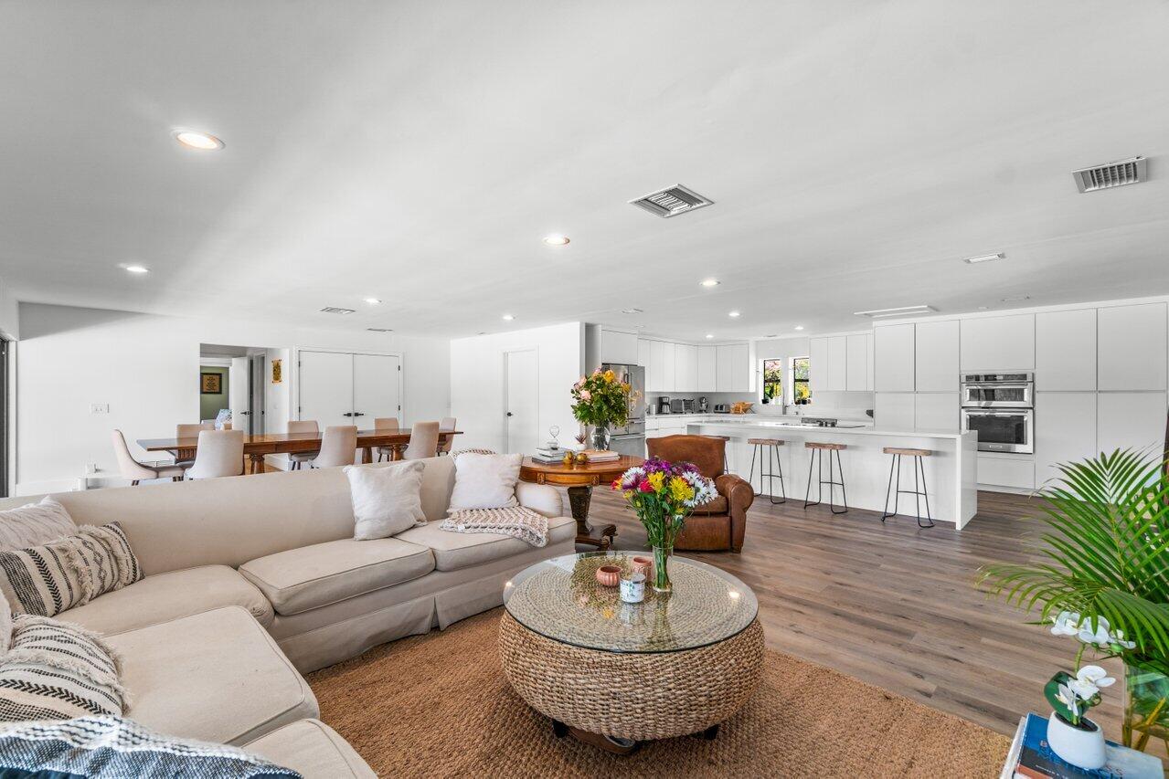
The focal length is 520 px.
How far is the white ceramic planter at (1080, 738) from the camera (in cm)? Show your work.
Edge pixels: (1047, 743), (1106, 743)
Physical size ≈ 12.0 cm
Apparent size = 1106 - 1047 = 59 px
Depth = focal length · physical size / apparent size = 520 · 12.0 / 59 = 105.8 cm
